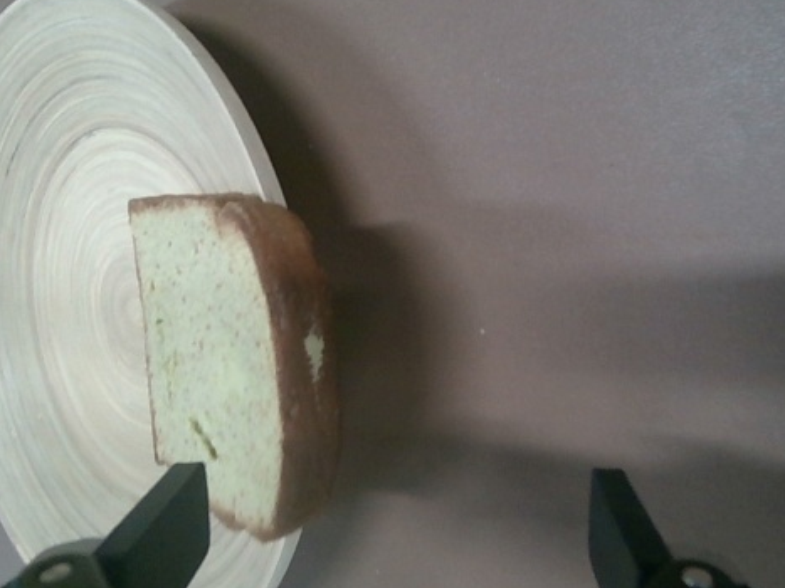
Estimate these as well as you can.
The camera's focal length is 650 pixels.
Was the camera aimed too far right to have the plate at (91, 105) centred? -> yes
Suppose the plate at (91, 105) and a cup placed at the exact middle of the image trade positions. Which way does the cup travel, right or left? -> left
